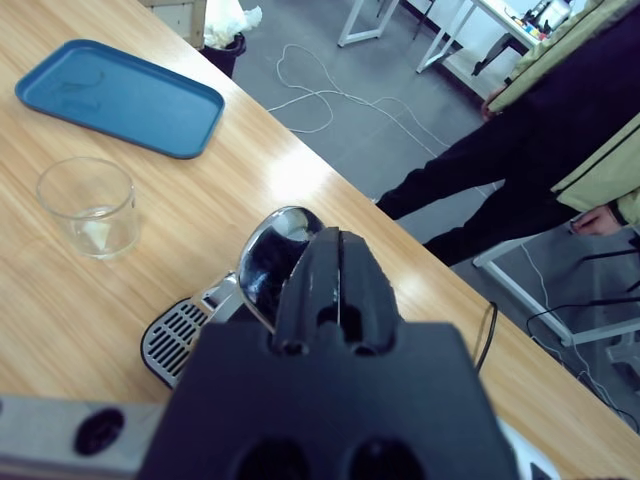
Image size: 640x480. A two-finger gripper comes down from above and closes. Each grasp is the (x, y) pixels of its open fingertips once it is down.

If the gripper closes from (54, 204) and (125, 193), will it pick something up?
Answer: No

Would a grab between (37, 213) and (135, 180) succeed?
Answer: Yes

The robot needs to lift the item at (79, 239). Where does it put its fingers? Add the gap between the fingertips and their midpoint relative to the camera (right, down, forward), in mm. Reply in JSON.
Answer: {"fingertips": [[33, 207], [140, 189]], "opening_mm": 90, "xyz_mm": [-234, -56, 289]}

